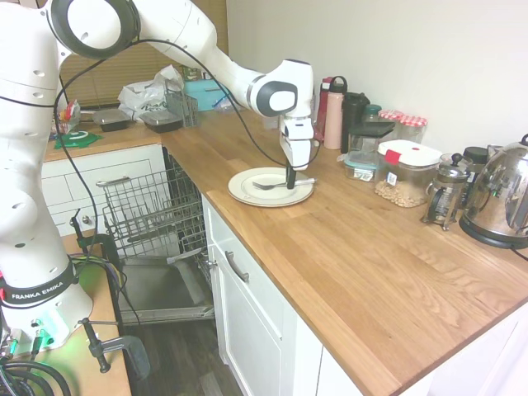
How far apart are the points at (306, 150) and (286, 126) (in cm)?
7.9
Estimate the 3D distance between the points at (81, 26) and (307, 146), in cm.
52.3
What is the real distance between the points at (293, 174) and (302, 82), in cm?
26.1
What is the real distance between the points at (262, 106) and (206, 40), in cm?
19.6
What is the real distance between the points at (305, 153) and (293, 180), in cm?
14.6
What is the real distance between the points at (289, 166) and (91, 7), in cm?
58.4
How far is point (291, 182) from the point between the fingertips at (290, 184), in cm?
1.6
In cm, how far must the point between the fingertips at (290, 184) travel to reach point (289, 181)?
1.9
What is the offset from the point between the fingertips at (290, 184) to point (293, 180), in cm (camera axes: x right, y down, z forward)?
0.6, -1.1, -2.0
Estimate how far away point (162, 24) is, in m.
0.575
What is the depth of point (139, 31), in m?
0.541
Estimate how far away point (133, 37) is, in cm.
53.4
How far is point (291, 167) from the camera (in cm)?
92.3
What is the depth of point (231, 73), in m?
0.804
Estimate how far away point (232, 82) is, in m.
0.817
